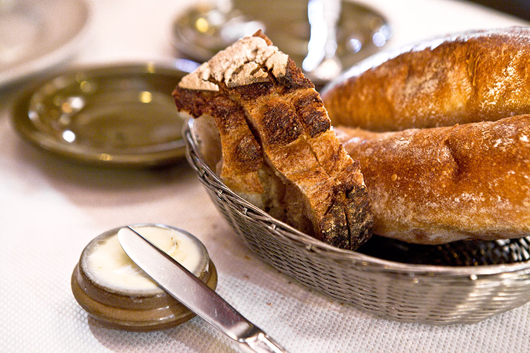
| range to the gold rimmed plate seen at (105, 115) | 58.3 cm. |
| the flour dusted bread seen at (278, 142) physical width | 6.9 cm. |
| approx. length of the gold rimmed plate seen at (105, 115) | 13.9 cm. |
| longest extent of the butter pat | 6.8 cm. |
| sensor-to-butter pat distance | 38.0 cm. |
